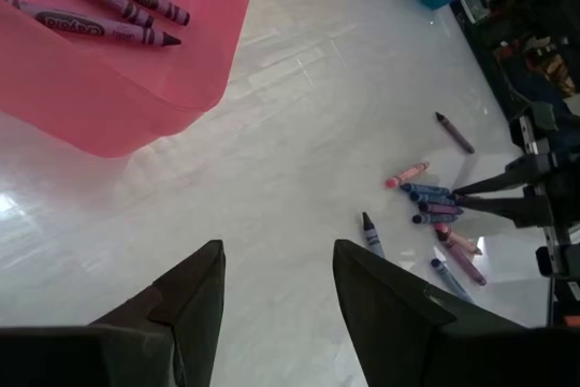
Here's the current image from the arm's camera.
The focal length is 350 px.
To push the dark blue crayon @ (426, 218) off the farther of the photo's left and right edges, which side of it do I poke, right or left? Answer in JSON. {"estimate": "right"}
In photo terms, if a rope tied to the pink crayon @ (395, 181) is pulled leftwards, does the pink crayon @ (395, 181) move away from the centre or toward the centre? Answer in JSON. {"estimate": "toward the centre"}
A crop window starts centred on the image; to move it farther from the pink crayon @ (395, 181), should it slide right or left? Answer in JSON. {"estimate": "left"}
To centre the dark blue crayon @ (426, 218) by trimming the frame, which side should I trim, right or left? Answer in JSON. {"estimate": "left"}
